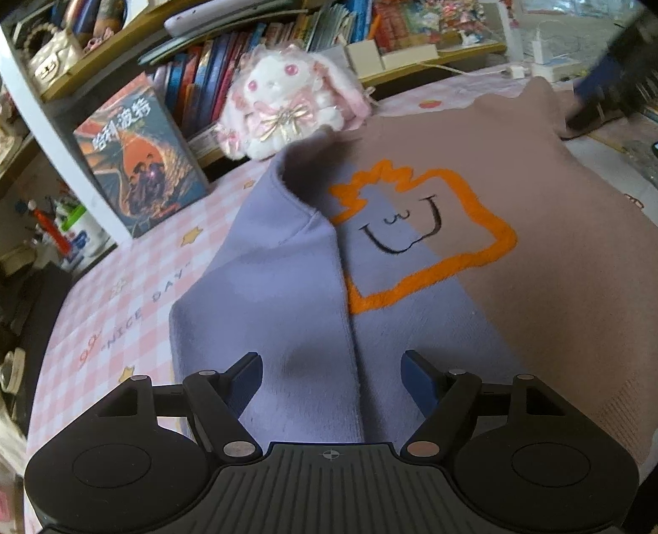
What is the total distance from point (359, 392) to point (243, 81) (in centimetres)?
44.9

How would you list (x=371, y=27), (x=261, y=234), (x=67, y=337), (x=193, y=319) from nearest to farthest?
(x=193, y=319)
(x=261, y=234)
(x=67, y=337)
(x=371, y=27)

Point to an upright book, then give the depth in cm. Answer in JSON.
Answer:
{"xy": [138, 160], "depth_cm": 41.1}

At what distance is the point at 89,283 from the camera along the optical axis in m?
0.448

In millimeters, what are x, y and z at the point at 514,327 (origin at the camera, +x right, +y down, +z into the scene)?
(98, 31, 143)

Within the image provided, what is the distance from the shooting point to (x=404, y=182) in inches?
10.80

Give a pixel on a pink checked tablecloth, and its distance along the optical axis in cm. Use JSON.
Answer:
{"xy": [134, 286], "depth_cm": 35.7}

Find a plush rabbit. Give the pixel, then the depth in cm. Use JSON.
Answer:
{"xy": [285, 106], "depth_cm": 41.1}

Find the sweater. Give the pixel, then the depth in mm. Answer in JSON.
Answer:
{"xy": [521, 244], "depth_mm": 178}

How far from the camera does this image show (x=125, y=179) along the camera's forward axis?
0.421 m

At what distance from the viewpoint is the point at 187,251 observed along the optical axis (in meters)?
0.359

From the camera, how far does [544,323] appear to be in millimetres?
138

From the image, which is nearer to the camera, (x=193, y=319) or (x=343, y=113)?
(x=193, y=319)

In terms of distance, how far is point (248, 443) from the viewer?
0.063 metres

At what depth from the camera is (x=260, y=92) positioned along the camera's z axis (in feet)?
1.316

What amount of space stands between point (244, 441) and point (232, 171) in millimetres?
497

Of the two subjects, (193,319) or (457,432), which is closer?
(457,432)

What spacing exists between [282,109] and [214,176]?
0.621 feet

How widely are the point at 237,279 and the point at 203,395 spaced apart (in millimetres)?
154

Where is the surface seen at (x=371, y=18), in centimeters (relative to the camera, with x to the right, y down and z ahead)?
(8.3, -50.3, 48.2)

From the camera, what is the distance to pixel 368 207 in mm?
266
